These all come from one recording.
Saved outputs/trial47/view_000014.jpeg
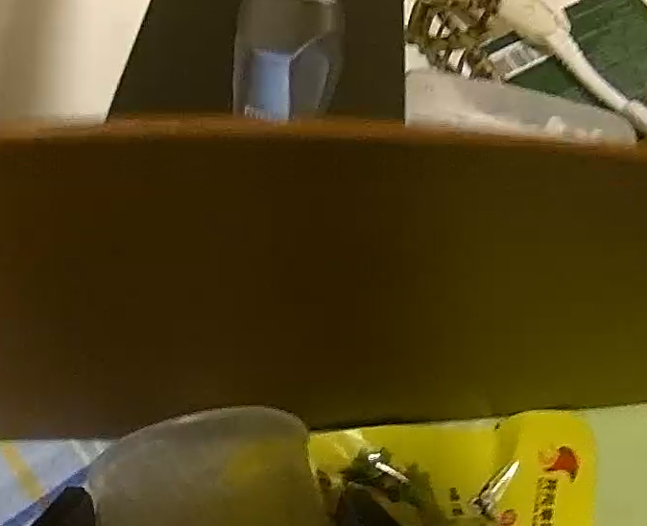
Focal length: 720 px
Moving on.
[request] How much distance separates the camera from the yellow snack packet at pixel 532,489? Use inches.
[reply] approximately 7in
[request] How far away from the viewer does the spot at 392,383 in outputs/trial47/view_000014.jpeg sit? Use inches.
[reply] approximately 6in
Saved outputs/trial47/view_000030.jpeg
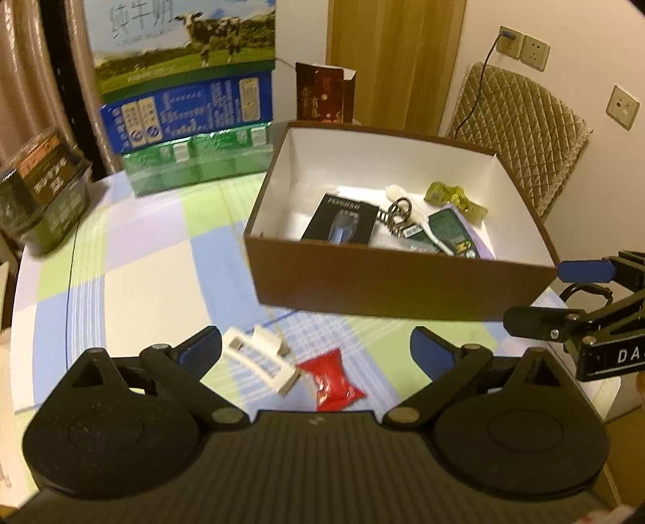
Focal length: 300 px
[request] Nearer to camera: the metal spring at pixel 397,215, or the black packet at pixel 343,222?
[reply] the black packet
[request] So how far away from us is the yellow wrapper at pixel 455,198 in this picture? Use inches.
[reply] approximately 17in
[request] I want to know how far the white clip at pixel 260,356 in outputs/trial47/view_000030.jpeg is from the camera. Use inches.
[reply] approximately 11in
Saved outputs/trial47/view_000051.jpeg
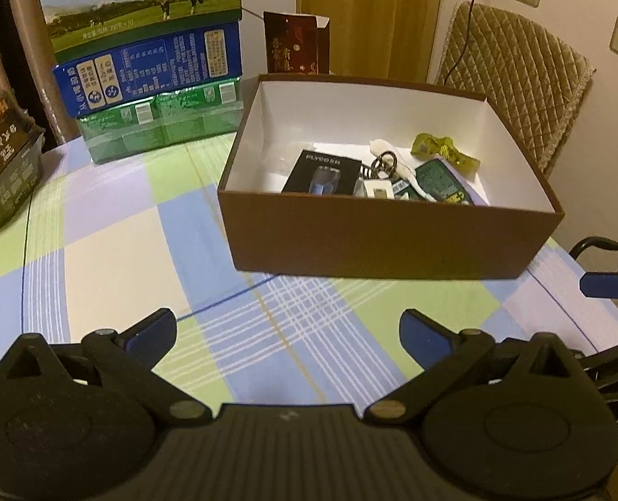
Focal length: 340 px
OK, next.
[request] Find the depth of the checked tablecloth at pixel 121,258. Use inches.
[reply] approximately 14in
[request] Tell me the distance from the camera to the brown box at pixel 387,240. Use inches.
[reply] approximately 12in
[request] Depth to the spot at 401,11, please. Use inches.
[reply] approximately 28in
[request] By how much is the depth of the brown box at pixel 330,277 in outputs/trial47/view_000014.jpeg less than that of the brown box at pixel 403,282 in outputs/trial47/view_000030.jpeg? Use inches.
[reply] 7in
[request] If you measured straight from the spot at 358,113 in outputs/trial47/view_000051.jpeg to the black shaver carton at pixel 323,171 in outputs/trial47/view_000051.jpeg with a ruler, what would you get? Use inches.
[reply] approximately 5in
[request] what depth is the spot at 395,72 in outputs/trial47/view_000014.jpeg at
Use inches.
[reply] approximately 8in
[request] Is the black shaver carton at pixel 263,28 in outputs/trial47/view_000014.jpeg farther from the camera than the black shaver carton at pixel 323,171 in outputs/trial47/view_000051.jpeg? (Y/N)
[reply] N
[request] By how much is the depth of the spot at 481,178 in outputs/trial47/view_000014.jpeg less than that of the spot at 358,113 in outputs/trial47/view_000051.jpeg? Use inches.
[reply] 14in
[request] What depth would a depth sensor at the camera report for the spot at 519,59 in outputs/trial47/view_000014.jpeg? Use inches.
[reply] approximately 11in
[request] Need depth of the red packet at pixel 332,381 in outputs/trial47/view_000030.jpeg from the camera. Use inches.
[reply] approximately 10in
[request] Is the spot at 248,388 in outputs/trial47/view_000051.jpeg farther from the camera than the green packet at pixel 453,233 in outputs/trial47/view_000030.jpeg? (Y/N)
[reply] N
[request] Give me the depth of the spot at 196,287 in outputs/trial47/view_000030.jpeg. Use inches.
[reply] approximately 14in
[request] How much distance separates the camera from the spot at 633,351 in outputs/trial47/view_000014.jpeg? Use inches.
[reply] approximately 6in
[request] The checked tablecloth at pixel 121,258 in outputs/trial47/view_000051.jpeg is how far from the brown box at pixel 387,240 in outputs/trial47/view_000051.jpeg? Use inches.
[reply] approximately 12in
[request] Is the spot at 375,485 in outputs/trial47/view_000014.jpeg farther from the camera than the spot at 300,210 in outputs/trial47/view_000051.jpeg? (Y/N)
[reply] N
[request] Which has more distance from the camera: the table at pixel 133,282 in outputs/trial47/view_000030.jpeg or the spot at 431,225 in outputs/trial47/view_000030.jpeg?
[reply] the spot at 431,225 in outputs/trial47/view_000030.jpeg
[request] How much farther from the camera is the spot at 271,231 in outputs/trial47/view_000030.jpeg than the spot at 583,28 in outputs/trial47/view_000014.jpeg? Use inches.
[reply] 4in
